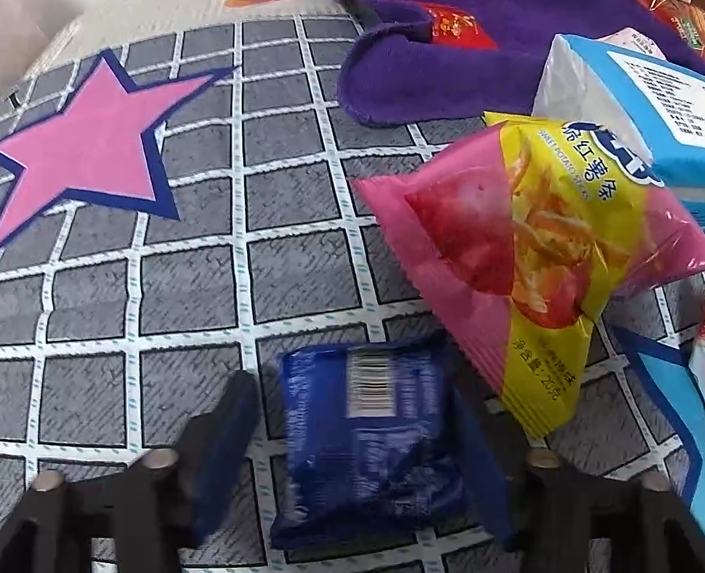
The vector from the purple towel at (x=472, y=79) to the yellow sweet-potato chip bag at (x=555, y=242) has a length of 0.118m.
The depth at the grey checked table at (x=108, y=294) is 0.134m.
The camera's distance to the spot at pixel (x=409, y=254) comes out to 0.129m.
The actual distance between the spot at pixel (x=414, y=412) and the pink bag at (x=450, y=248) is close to 0.053m.
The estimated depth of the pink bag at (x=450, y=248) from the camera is 0.125m.
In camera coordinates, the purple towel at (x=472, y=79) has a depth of 0.174m.
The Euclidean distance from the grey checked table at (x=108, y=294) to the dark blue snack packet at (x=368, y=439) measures 0.110m.
